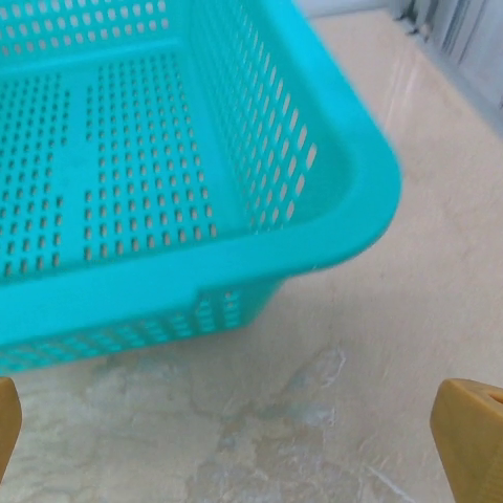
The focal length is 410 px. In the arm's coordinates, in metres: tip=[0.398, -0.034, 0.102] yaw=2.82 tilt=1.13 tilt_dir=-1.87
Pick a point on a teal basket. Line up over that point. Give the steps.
Teal basket: at (115, 172)
Where the gripper would land: (239, 472)
Gap right in the picture ≈ -0.078 m
Gap up in the picture ≈ 0.178 m
Picture right, in the arm's axes = (cos(yaw), sin(yaw)) = (cos(2.82), sin(2.82)) = (-0.949, 0.316)
Picture up, in the arm's axes = (-sin(yaw), cos(yaw)) = (-0.316, -0.949)
Move = gap right · picture right + gap up · picture up = -0.078 · (-0.949, 0.316) + 0.178 · (-0.316, -0.949) = (0.018, -0.194) m
Target = tip + move = (0.398, -0.034) + (0.018, -0.194) = (0.416, -0.228) m
Length of the move = √(0.018² + (-0.194)²) = 0.195 m
Already lined up (within 0.02 m)? 0.195 ≥ 0.02, so no
